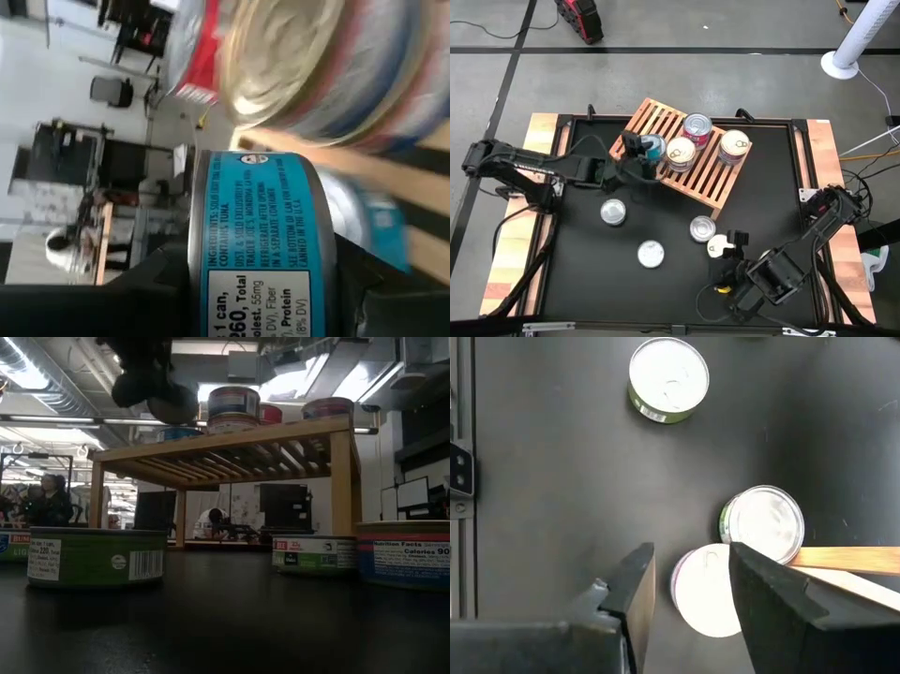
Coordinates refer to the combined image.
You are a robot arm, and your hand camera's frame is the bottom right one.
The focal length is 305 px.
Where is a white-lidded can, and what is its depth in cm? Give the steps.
Pixel: (704, 592)
Edge pixels: (696, 548), (708, 636)
Size in the image = √((708 - 696)² + (636 - 548)²) = 89 px
Real size ≈ 8.0 cm
Depth = focal length · real size / size in the image = 305 · 8.0 / 89 = 27.4 cm
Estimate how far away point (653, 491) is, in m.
0.33
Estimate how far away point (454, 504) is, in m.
0.29
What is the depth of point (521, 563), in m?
0.30
